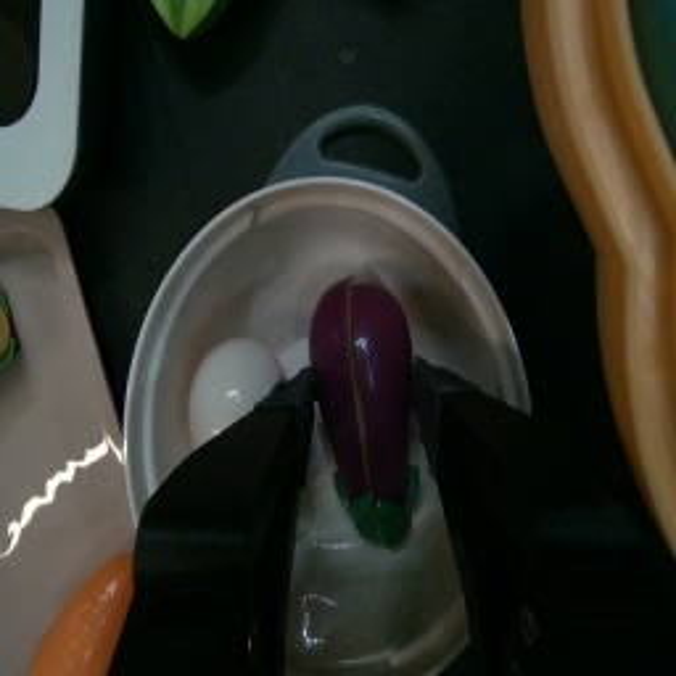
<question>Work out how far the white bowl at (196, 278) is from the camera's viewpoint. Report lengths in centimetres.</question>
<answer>About 12.4 cm.</answer>
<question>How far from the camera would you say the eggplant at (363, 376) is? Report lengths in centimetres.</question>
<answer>Close to 13.1 cm.</answer>
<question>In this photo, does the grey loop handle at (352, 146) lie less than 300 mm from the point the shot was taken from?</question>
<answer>Yes</answer>
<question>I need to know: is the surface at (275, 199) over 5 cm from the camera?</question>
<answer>Yes</answer>
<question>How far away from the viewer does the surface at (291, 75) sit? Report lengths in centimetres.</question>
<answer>Approximately 15.1 cm.</answer>
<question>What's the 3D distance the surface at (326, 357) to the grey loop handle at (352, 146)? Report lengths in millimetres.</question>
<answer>I'd say 60 mm.</answer>
